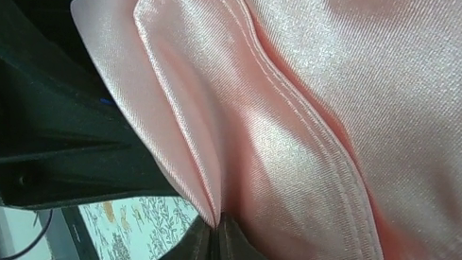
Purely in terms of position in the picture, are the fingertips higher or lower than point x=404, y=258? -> The fingertips are higher in the picture.
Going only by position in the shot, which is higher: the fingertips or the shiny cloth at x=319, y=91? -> The shiny cloth at x=319, y=91 is higher in the shot.
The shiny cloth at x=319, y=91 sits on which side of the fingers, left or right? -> Right, as far as I can tell.
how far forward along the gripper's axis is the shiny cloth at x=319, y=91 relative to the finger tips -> It's 0.8 cm.
